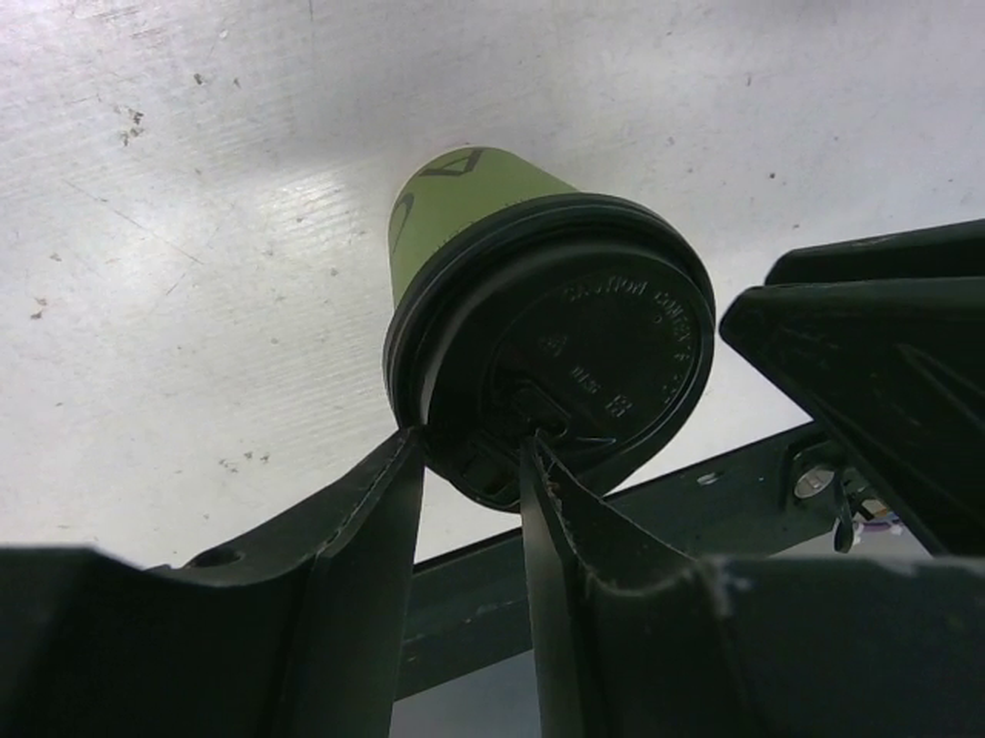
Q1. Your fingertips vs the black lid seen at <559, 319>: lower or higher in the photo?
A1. lower

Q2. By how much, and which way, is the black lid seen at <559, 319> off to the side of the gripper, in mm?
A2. 20 millimetres to the right

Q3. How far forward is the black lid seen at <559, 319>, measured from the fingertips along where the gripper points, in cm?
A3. 1.4 centimetres

